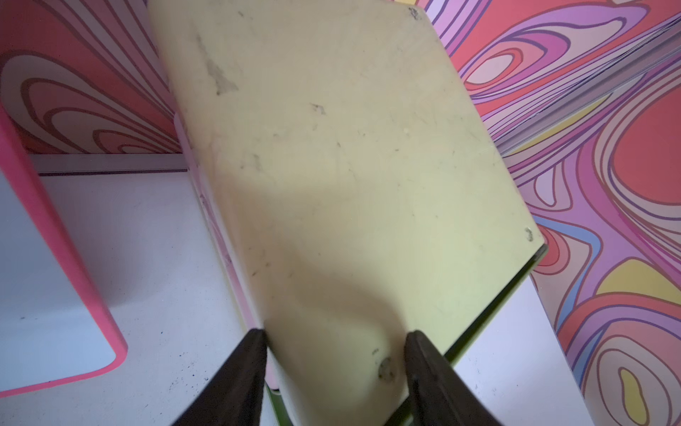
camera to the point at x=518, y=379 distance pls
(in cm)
Around 40.2 cm.

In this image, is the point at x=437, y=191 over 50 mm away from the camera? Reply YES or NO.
YES

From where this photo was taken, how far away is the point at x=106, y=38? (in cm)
It's 18.3 cm away.

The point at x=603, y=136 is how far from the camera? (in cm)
The point at x=603, y=136 sits about 44.7 cm away.

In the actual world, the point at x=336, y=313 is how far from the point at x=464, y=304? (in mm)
66 mm

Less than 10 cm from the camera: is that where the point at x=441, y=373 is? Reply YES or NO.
YES

